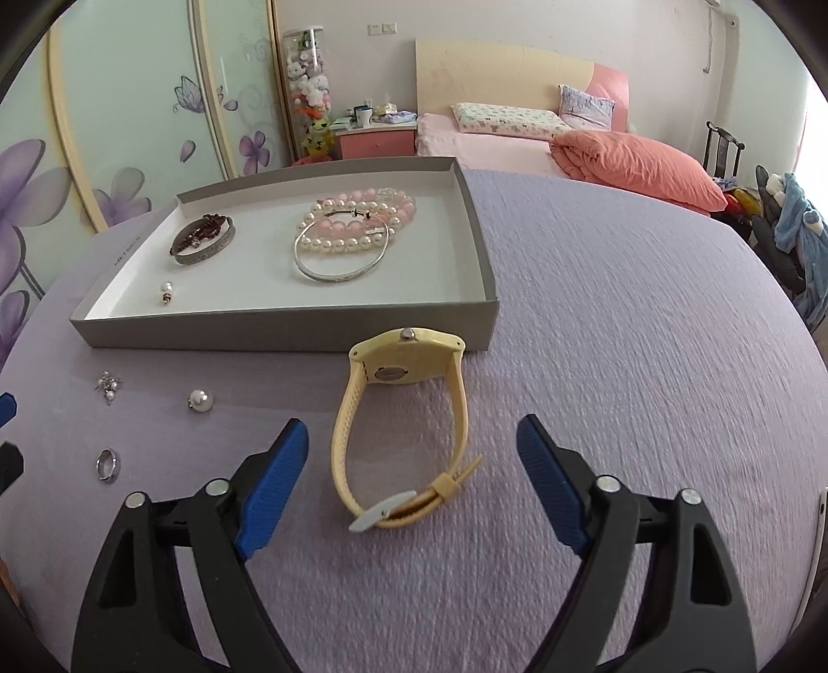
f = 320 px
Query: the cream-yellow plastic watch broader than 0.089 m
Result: no
